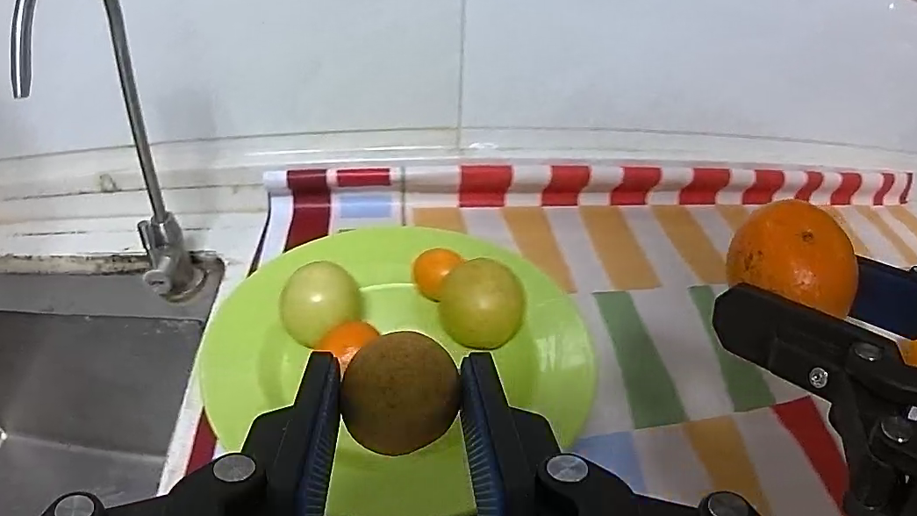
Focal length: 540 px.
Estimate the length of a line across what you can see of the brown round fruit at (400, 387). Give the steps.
True span ~ 2.8 cm
Edge pixels: (400, 331), (400, 454)
Apparent span = 454 - 331 = 123 px
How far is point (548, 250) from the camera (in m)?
0.396
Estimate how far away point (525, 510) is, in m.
0.073
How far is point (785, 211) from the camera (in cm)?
12.1
